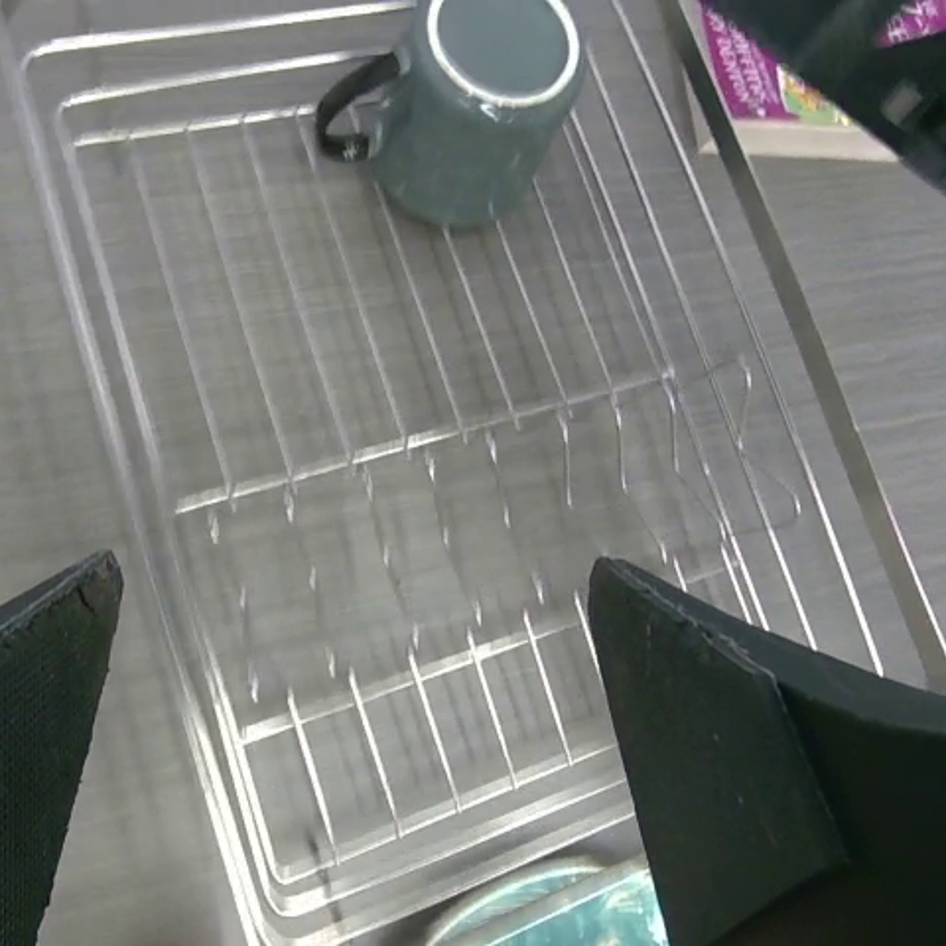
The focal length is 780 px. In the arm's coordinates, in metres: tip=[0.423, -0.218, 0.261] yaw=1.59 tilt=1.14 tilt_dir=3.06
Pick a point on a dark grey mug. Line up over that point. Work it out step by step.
Dark grey mug: at (481, 83)
Where the gripper would land: (270, 634)
Offset right in the image: about 0.074 m
Offset up in the image: about 0.227 m
Image right, in the arm's axes = (cos(yaw), sin(yaw)) = (cos(1.59), sin(1.59)) = (-0.019, 1.000)
Image up, in the arm's axes = (-sin(yaw), cos(yaw)) = (-1.000, -0.019)
Move = offset right * image right + offset up * image up = 0.074 * (-0.019, 1.000) + 0.227 * (-1.000, -0.019) = (-0.228, 0.070) m
New position = tip + move = (0.423, -0.218) + (-0.228, 0.070) = (0.195, -0.148) m
Distance to move = sqrt((-0.228)^2 + 0.070^2) = 0.239 m
Lined up to begin with (within 0.02 m)? 0.239 >= 0.02, so no
